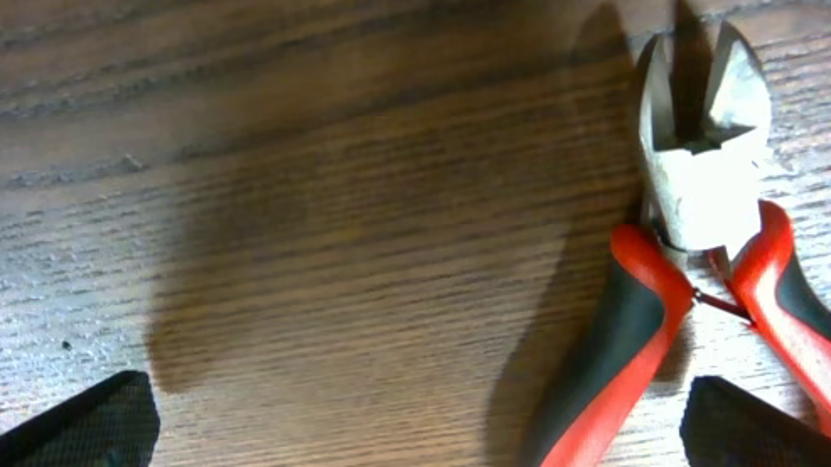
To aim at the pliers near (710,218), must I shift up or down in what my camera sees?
up
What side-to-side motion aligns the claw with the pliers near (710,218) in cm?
4.0 centimeters right
